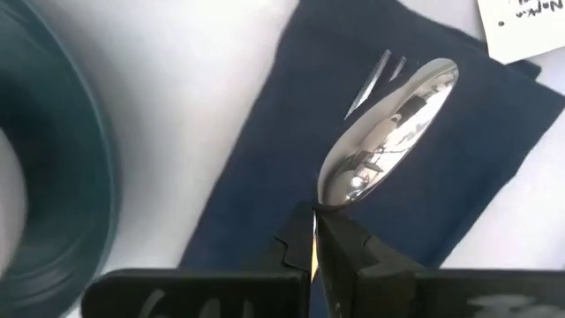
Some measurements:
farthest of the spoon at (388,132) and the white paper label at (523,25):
The white paper label
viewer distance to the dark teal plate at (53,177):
150 mm
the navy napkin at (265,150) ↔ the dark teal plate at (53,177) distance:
113 mm
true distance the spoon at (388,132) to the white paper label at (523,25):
91 mm
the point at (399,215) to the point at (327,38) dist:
95 mm
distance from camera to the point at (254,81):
140 mm
